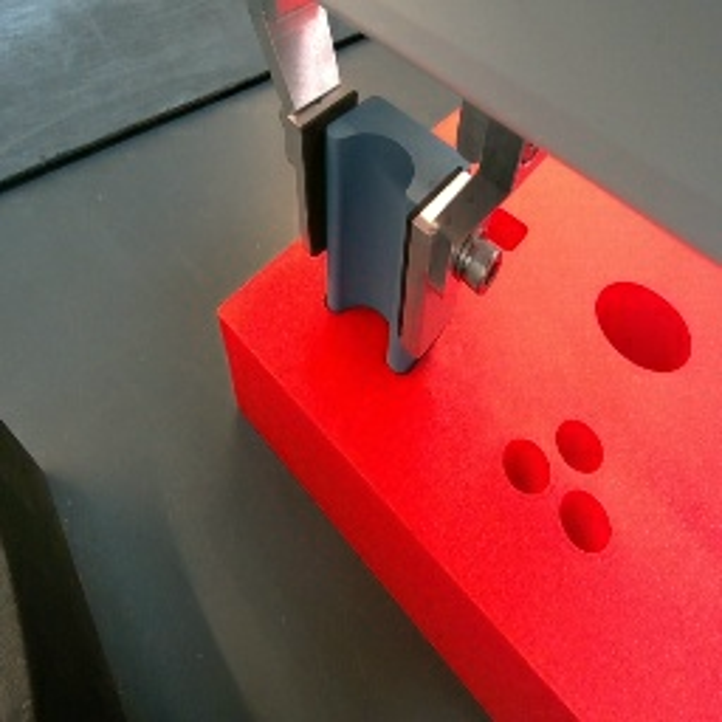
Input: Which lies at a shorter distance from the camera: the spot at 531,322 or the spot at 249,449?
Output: The spot at 531,322.
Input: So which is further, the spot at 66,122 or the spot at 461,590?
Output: The spot at 66,122.
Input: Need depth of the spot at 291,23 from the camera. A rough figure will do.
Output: 120 millimeters.
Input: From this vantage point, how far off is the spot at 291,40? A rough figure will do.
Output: 122 millimeters.
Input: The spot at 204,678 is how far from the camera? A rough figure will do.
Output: 155 millimeters.
